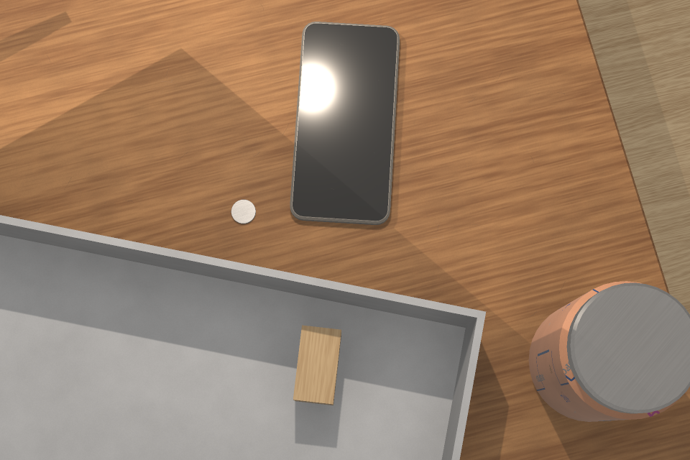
**Question:** How far is the coin at <243, 211> from pixel <218, 16>?
**Answer:** Approximately 16 cm

**Question:** how far away is the jar at <613, 353> from the camera in this shot
**Answer:** Approximately 68 cm

**Question:** What's the distance to the phone at <345, 123> from the camera position?
**Answer:** Approximately 84 cm

**Question:** Can you see whether pixel <679, 26> or the coin at <243, 211> is farther from the camera?
**Answer:** Pixel <679, 26>

**Question:** Would you say pixel <218, 16> lies more than 50 cm from where the camera is? True or false?
**Answer:** True

**Question:** Let me know the depth of the block at <317, 365>.
**Answer:** Approximately 78 cm

